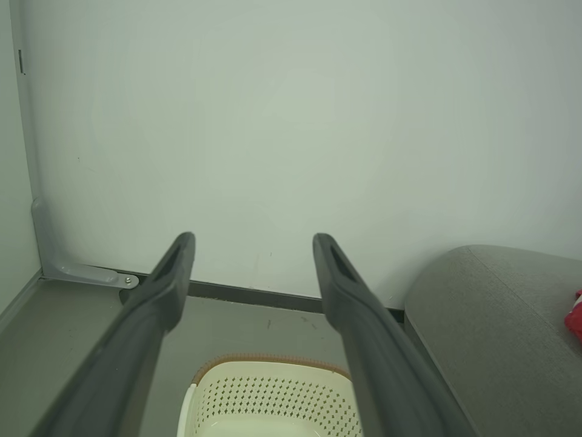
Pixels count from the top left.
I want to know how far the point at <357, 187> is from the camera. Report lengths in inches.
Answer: 26.3
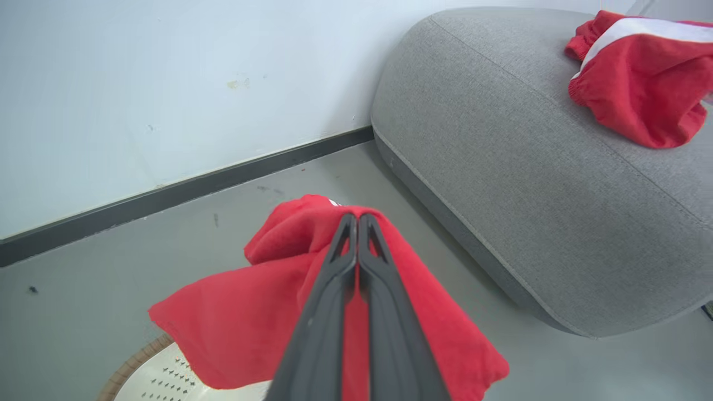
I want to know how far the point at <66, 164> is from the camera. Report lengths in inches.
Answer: 13.1
